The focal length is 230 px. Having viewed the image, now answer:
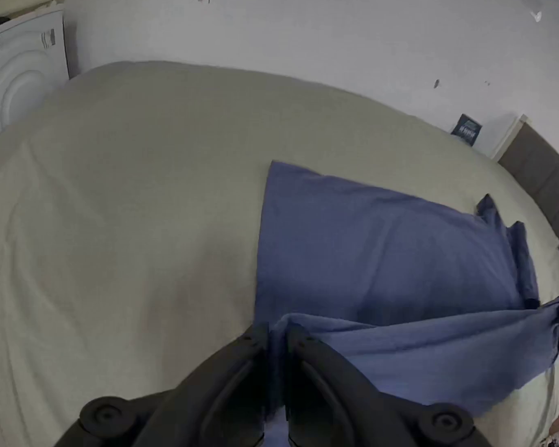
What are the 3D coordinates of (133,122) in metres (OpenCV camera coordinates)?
(-0.274, -0.193, 0.352)

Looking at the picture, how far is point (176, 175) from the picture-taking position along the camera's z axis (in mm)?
278

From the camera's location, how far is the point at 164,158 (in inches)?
11.66

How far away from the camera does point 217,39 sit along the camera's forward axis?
26.04 inches

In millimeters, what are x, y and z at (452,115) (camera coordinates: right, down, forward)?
(820, -519, 817)

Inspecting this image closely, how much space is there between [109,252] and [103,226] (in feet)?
0.124

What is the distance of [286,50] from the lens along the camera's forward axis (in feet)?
2.299

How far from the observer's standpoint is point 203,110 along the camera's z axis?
419mm

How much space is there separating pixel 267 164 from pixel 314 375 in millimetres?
298

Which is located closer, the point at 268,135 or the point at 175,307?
the point at 175,307

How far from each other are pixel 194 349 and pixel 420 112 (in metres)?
1.147

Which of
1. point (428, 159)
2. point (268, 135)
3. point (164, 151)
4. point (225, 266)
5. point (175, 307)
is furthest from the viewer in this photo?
point (428, 159)

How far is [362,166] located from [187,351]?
380 mm

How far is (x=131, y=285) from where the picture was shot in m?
0.178

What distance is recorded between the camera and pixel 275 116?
45.1 cm

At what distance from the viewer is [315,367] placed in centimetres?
7.1

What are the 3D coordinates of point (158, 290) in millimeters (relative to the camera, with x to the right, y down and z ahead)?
(-108, 59, 182)

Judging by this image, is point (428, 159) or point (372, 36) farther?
point (372, 36)

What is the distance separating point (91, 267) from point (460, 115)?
4.456 ft

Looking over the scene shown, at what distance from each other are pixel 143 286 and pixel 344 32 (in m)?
0.950

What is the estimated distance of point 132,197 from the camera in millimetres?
241

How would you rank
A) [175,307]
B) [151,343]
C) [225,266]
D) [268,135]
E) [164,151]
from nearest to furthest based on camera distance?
[151,343] → [175,307] → [225,266] → [164,151] → [268,135]

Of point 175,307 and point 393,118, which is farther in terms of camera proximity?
point 393,118
